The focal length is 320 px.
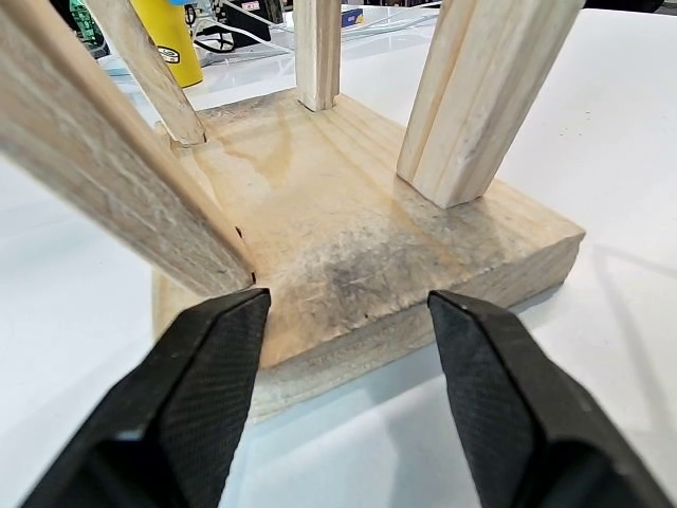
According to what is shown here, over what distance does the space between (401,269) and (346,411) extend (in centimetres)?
5.3

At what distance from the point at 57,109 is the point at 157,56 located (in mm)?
174

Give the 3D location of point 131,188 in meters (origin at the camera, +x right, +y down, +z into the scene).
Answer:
(-0.048, -0.020, 0.072)

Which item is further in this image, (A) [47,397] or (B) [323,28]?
(B) [323,28]

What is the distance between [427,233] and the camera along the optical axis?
0.124 meters

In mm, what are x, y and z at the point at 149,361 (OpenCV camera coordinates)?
(-36, 16, 60)

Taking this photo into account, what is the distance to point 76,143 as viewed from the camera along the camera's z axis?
0.217 ft

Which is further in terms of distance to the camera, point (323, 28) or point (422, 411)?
point (323, 28)

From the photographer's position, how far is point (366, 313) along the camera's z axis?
0.099 m

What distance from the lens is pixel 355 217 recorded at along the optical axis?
5.43 inches

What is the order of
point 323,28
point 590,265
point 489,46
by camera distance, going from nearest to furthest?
point 489,46 < point 590,265 < point 323,28

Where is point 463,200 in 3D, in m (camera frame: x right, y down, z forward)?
(0.050, -0.032, 0.135)

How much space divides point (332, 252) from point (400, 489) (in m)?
0.080

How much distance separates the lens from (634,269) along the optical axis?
0.453 feet

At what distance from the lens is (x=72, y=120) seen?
2.55 inches

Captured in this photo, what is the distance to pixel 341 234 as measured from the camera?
130 millimetres

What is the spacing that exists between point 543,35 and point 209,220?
0.114 meters

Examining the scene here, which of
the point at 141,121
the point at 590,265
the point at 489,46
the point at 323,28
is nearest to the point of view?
the point at 141,121

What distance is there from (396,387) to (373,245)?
5.3cm

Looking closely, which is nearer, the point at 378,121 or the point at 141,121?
the point at 141,121

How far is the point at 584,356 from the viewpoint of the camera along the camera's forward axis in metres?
0.115

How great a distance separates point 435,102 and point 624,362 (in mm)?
117

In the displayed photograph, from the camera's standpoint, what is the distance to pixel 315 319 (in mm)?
99
